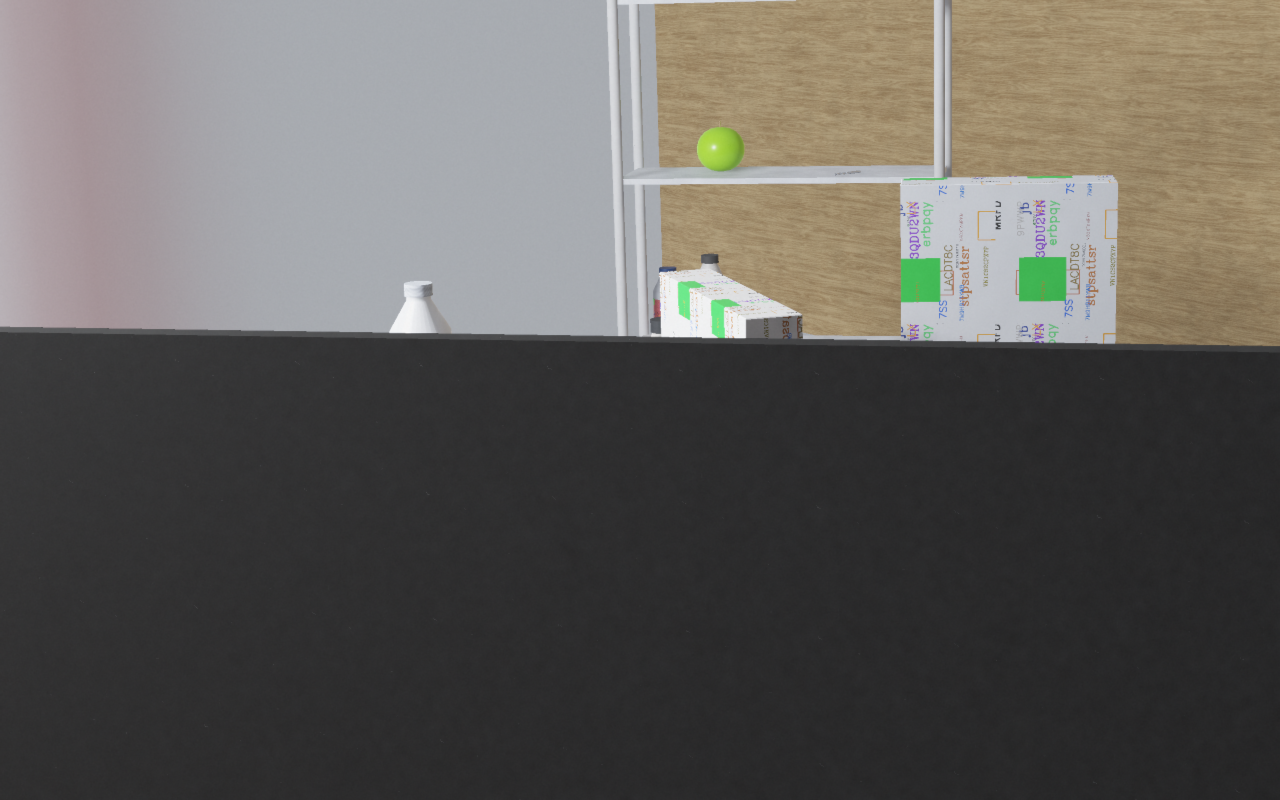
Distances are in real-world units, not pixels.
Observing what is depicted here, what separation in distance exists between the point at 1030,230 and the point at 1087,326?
10.6 centimetres

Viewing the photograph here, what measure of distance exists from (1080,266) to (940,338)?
5.77 inches

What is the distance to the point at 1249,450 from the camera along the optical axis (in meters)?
1.29

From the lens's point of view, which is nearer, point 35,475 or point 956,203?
point 35,475

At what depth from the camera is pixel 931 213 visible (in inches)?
78.31

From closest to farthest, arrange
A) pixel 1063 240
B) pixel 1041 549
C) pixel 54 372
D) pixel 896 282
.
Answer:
pixel 1041 549
pixel 54 372
pixel 1063 240
pixel 896 282

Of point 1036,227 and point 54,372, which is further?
point 1036,227

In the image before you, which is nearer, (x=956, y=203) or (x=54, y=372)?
(x=54, y=372)

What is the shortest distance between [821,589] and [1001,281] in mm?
700

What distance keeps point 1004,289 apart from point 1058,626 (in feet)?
2.31

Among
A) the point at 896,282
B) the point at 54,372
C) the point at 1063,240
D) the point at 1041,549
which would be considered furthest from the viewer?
the point at 896,282

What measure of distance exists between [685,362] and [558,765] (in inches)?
11.76

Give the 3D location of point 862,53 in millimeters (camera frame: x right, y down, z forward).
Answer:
(669, -1042, 6367)

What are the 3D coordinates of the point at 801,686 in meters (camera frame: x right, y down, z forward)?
(0.106, 0.188, 1.391)

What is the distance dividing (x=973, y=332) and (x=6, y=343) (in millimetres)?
927

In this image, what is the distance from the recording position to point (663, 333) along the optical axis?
6.774ft

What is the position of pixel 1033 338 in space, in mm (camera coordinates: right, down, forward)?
(372, -58, 2002)

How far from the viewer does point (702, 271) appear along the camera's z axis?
80.92 inches

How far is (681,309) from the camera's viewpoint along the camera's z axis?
6.541ft

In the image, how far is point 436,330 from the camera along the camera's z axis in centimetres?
223.5

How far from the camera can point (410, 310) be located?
2.24m

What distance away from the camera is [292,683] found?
148.1 centimetres

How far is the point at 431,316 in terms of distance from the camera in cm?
223.9
